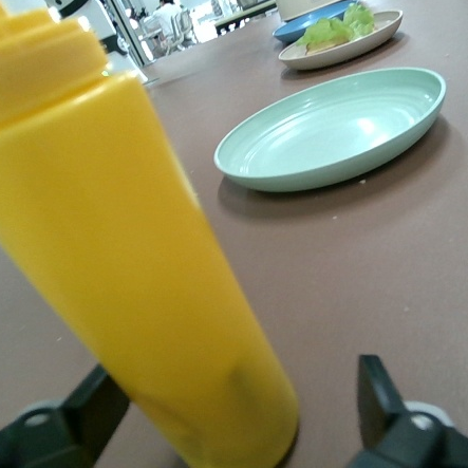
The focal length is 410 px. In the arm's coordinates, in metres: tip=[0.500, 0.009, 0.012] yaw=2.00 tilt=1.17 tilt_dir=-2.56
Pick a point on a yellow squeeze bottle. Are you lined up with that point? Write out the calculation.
Yellow squeeze bottle: pixel (57, 155)
Going straight down, the gripper lands at: (262, 388)
Offset right in the image: about 0.009 m (measured parallel to the ground, though from here the point appears left of the landing spot)
Offset up in the image: about -0.036 m (measured parallel to the ground, though from here the point appears above the landing spot)
Image right, in the arm's axes = (cos(yaw), sin(yaw)) = (cos(2.00), sin(2.00)) = (-0.416, 0.909)
Image up, in the arm's axes = (-sin(yaw), cos(yaw)) = (-0.909, -0.416)
Move = offset right * image right + offset up * image up = 0.009 * (-0.416, 0.909) + (-0.036) * (-0.909, -0.416) = (0.029, 0.023) m
Target = tip + move = (0.500, 0.009) + (0.029, 0.023) = (0.529, 0.032) m
Distance to move = sqrt(0.029^2 + 0.023^2) = 0.037 m
Lined up (within 0.02 m)? 0.037 >= 0.02, so no
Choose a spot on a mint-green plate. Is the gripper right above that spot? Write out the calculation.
Mint-green plate: pixel (347, 125)
Going straight down, the gripper lands at: (262, 388)
Offset right in the image: about 0.080 m
Offset up in the image: about 0.246 m
Image right, in the arm's axes = (cos(yaw), sin(yaw)) = (cos(2.00), sin(2.00)) = (-0.416, 0.909)
Image up, in the arm's axes = (-sin(yaw), cos(yaw)) = (-0.909, -0.416)
Move = offset right * image right + offset up * image up = 0.080 * (-0.416, 0.909) + 0.246 * (-0.909, -0.416) = (-0.257, -0.030) m
Target = tip + move = (0.500, 0.009) + (-0.257, -0.030) = (0.243, -0.021) m
Distance to move = sqrt((-0.257)^2 + (-0.030)^2) = 0.259 m
Lined up (within 0.02 m)? 0.259 >= 0.02, so no
